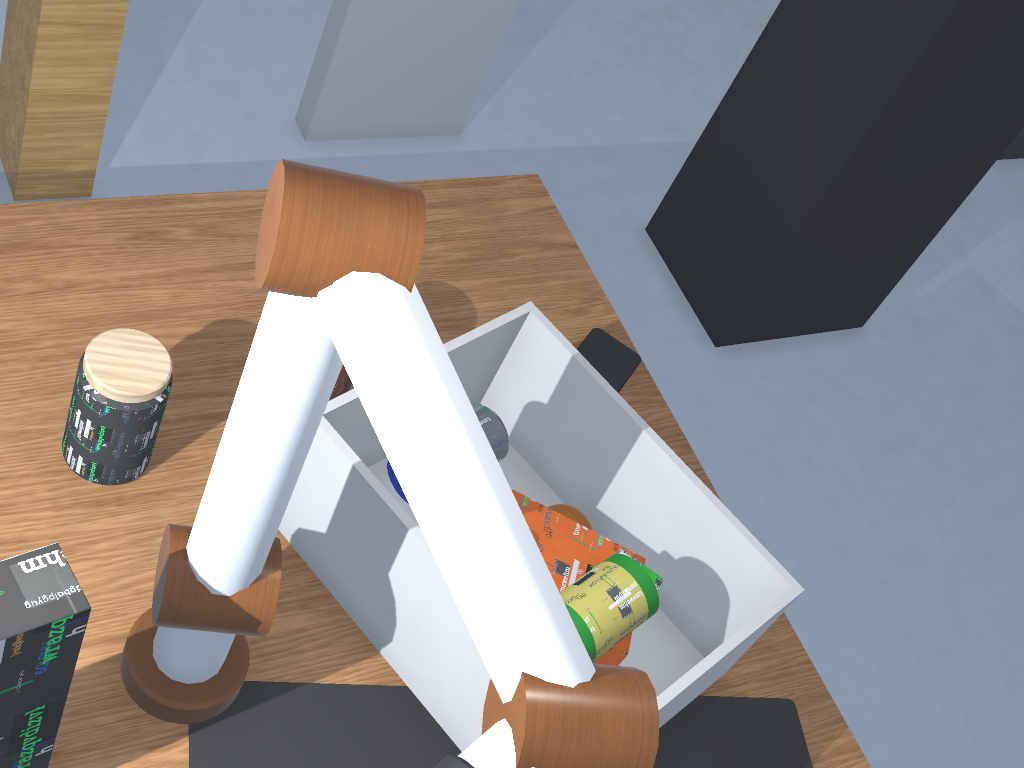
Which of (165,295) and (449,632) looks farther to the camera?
(165,295)

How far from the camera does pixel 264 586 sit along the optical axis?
1.175 meters

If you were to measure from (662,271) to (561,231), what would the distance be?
4.582 ft

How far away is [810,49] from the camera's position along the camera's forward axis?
2.786 m

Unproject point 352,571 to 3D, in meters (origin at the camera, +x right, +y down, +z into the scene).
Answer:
(-0.149, 0.175, 1.375)

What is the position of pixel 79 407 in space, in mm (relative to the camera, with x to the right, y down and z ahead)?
(-393, 21, 1336)

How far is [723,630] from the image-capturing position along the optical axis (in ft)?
4.876

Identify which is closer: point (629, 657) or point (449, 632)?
point (449, 632)

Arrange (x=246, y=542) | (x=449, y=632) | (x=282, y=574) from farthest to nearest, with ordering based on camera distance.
(x=282, y=574)
(x=449, y=632)
(x=246, y=542)

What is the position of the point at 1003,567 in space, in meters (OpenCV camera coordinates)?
(1.014, 0.379, 3.033)

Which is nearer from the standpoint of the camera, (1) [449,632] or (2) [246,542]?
(2) [246,542]

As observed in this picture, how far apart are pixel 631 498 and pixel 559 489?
10.3 centimetres

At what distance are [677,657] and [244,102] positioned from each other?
1.963 m

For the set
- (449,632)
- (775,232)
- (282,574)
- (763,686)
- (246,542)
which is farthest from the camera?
(775,232)

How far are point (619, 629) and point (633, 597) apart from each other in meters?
0.032

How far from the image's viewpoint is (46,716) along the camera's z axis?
1.102 m

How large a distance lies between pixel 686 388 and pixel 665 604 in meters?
1.531

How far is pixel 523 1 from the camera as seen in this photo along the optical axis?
370.0cm

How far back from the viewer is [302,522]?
140.5cm

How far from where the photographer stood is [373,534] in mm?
1326

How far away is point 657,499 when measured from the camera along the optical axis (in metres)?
1.481

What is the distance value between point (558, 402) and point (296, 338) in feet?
1.983

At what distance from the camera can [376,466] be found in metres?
1.527
